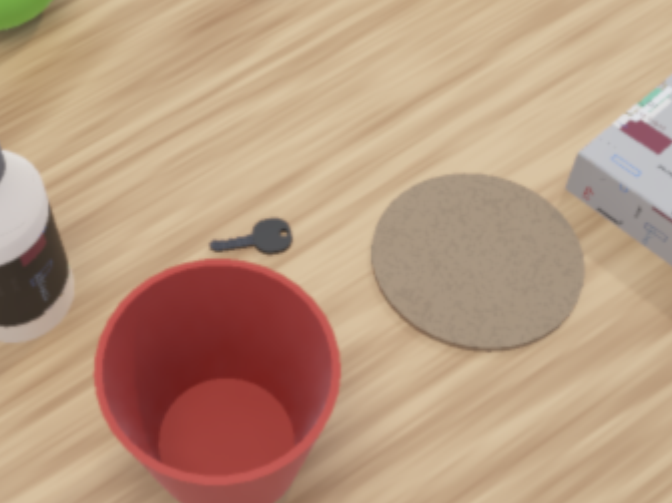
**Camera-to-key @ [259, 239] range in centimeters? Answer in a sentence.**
The distance from the camera to the key @ [259, 239] is 49.0 centimetres.

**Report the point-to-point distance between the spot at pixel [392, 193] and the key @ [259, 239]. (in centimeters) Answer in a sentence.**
The direct distance between the spot at pixel [392, 193] and the key @ [259, 239] works out to 6.8 centimetres.

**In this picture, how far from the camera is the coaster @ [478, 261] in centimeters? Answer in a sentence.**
As far as I can tell, the coaster @ [478, 261] is 48.8 centimetres from the camera.

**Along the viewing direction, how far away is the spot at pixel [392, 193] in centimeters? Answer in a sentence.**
In this image, the depth of the spot at pixel [392, 193] is roughly 51.1 centimetres.

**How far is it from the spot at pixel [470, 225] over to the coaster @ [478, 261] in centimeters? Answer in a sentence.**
The actual distance between the spot at pixel [470, 225] and the coaster @ [478, 261] is close to 1.9 centimetres.

